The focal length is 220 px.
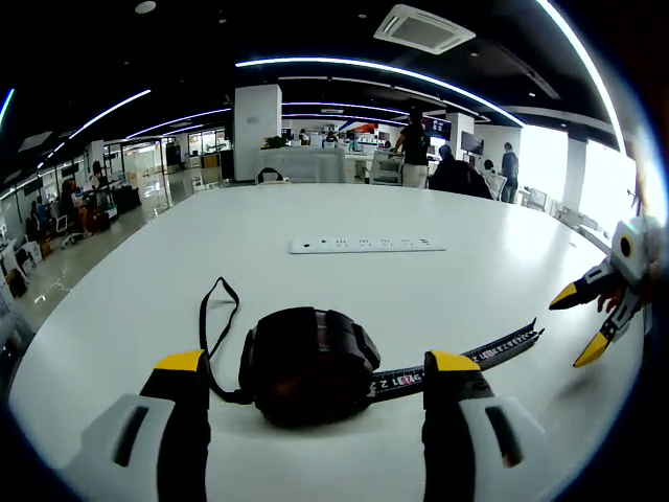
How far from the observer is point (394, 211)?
1.892ft

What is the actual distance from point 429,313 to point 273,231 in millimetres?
320

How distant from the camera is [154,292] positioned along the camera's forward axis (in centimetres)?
23.9

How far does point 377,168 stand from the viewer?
2.849m

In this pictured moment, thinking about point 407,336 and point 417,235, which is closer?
point 407,336

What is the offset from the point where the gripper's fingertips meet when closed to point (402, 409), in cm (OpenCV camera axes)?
(5.7, 6.6, 1.7)

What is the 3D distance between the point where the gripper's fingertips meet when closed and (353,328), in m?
0.019

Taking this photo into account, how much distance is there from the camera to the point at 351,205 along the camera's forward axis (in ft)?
1.975

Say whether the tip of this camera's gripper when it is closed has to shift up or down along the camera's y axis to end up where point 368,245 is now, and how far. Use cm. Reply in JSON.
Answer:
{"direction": "up", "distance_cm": 6.9}

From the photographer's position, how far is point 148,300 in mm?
222

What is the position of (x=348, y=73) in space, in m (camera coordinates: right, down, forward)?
(0.481, -3.875, 3.629)

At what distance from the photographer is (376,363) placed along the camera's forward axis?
0.392 feet

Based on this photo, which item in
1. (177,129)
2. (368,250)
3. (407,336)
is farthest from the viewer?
(177,129)

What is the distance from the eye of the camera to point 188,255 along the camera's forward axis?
1.093ft

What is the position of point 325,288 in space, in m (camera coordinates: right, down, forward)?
(-0.001, 0.046, 0.275)

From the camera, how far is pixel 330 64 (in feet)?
10.875

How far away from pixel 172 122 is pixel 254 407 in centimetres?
681.7

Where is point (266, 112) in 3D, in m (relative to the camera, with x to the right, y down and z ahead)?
(-1.384, -3.174, 4.170)

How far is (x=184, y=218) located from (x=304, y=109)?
5777 millimetres

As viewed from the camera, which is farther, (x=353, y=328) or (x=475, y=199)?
(x=475, y=199)

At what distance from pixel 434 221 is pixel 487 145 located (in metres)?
6.401

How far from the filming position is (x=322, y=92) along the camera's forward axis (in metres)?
4.683

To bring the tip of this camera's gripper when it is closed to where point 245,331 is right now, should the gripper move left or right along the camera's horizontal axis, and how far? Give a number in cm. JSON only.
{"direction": "left", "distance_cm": 8.7}

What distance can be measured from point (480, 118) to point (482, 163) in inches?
99.17

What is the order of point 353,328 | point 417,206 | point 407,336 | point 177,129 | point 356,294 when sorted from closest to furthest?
point 353,328 < point 407,336 < point 356,294 < point 417,206 < point 177,129

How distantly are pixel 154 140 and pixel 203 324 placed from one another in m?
6.844

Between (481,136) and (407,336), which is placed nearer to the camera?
(407,336)
